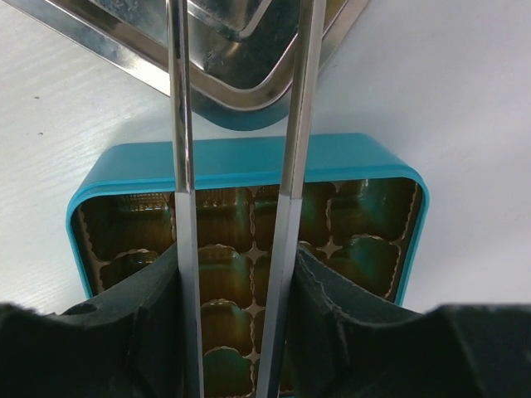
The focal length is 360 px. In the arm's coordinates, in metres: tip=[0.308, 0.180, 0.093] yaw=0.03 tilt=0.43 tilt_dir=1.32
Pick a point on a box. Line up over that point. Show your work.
Box: pixel (247, 162)
Going straight down, the gripper lands at: (236, 240)
Gap right in the image ≈ 0.012 m
Gap up in the image ≈ 0.017 m
Image right, in the arm's axes = (cos(yaw), sin(yaw)) = (cos(0.03), sin(0.03)) = (1.000, 0.030)
Image up, in the arm's axes = (-sin(yaw), cos(yaw)) = (-0.030, 1.000)
Move = gap right × image right + gap up × image up = 0.012 × (1.000, 0.030) + 0.017 × (-0.030, 1.000) = (0.011, 0.017) m
Goal = tip + move = (0.308, 0.180) + (0.011, 0.017) = (0.319, 0.197) m
Distance to move = √(0.011² + 0.017²) = 0.02025 m
Lined up already (within 0.02 m)? 0.02025 ≥ 0.02, so no
